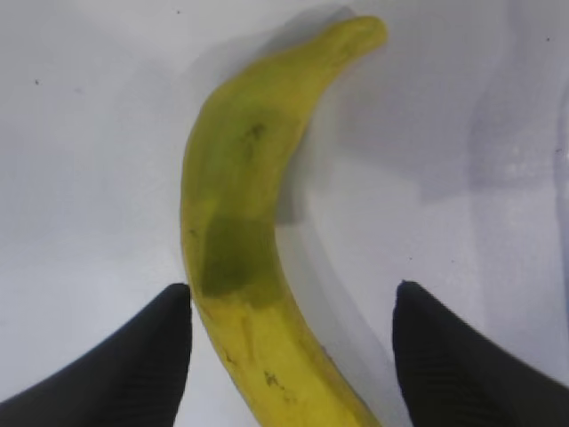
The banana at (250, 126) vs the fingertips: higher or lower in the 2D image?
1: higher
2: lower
1
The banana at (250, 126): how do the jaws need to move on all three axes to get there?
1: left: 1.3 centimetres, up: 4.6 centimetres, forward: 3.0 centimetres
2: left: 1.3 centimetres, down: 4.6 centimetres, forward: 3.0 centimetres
1
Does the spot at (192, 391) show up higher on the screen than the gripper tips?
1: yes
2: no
2
